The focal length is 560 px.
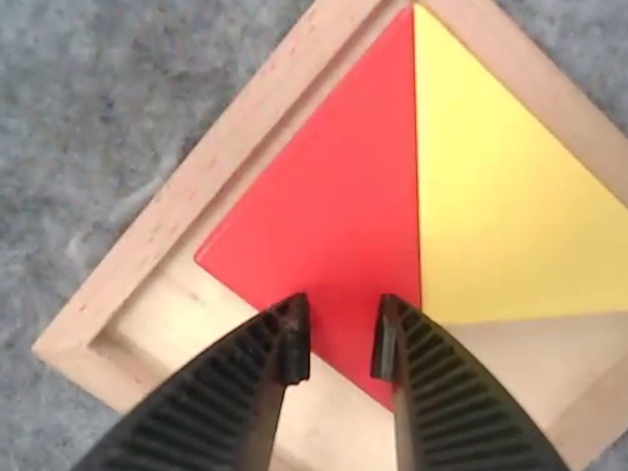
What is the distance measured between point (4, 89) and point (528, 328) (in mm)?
127

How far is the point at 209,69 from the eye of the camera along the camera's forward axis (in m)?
0.116

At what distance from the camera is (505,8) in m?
0.111

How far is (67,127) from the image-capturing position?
0.121 metres

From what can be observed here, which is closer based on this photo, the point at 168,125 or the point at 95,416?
the point at 168,125

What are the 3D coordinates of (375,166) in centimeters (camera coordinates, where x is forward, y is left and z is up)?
(12.2, -1.3, 1.5)

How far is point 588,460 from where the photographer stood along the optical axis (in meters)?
0.137

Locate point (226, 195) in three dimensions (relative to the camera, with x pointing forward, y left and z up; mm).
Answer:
(127, 20, 9)

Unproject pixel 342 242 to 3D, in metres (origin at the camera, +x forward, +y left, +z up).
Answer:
(0.128, -0.006, -0.002)

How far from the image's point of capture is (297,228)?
128 mm

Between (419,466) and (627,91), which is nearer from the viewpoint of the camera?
(419,466)

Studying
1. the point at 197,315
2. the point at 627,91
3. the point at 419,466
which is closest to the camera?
the point at 419,466

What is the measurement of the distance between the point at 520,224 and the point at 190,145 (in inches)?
2.89

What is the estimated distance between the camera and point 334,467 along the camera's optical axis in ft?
0.477

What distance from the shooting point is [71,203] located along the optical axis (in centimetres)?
12.7

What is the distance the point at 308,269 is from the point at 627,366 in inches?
3.14

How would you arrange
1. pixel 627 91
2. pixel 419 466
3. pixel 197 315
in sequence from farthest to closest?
pixel 197 315 → pixel 627 91 → pixel 419 466

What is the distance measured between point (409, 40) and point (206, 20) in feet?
0.134

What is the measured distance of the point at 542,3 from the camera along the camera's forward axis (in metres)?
0.110

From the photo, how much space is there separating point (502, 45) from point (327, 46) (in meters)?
0.034

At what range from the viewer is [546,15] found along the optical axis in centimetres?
11.1

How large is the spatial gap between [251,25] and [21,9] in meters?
0.045

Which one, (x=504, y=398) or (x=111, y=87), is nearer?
(x=504, y=398)
